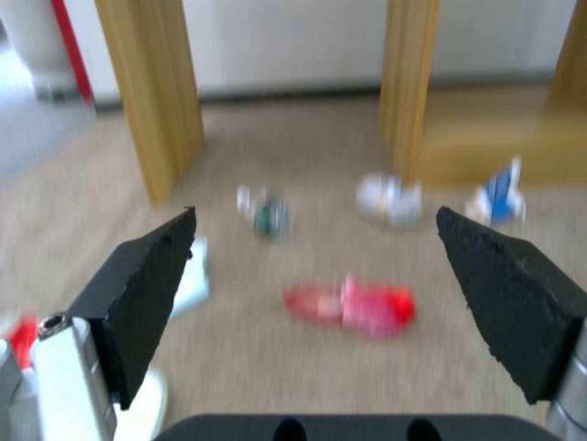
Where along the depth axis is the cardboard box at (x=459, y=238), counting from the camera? I can't spot any cardboard box.
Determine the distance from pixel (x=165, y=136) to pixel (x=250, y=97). around 0.553m
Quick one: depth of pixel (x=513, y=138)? around 0.694m
